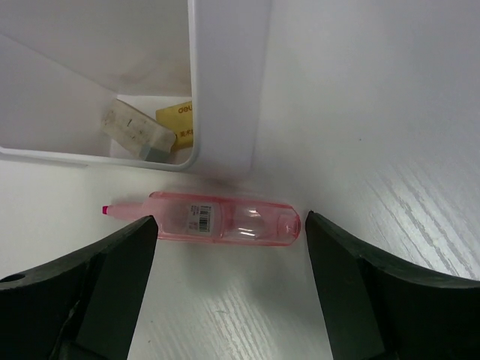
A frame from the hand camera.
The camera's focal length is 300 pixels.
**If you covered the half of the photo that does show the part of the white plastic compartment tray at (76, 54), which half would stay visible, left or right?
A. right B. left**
A

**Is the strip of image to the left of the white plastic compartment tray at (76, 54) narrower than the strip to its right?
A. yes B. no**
A

